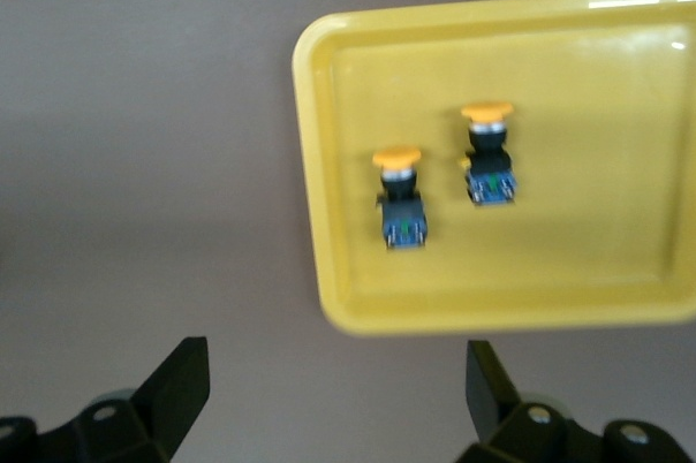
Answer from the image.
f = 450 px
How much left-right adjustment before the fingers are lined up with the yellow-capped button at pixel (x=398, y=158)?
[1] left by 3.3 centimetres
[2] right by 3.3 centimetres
2
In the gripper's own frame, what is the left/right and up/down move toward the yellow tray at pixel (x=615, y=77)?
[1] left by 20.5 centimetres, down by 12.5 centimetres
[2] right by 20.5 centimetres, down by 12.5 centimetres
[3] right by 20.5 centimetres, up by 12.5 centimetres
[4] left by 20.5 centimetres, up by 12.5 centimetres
3
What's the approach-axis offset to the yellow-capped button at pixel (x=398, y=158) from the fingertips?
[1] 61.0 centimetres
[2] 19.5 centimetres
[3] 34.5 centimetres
2
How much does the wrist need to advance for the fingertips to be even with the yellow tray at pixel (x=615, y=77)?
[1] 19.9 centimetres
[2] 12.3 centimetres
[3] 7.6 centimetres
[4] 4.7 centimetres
1
